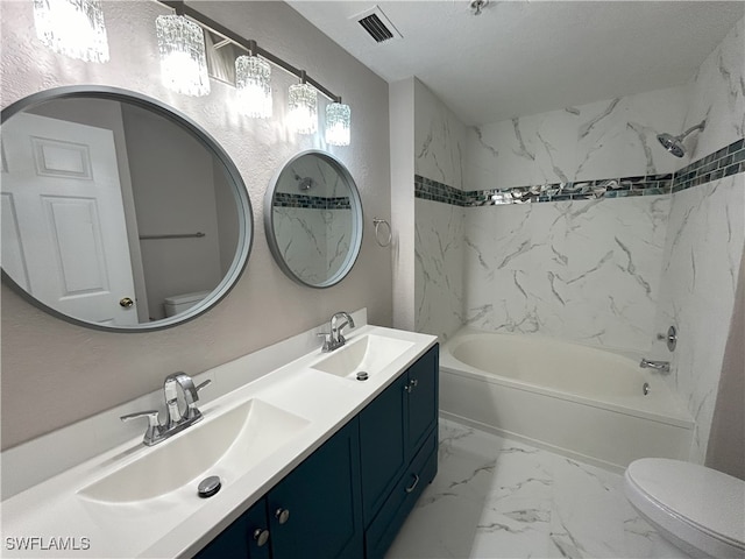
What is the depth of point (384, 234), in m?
1.969
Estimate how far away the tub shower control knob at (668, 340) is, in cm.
194.2
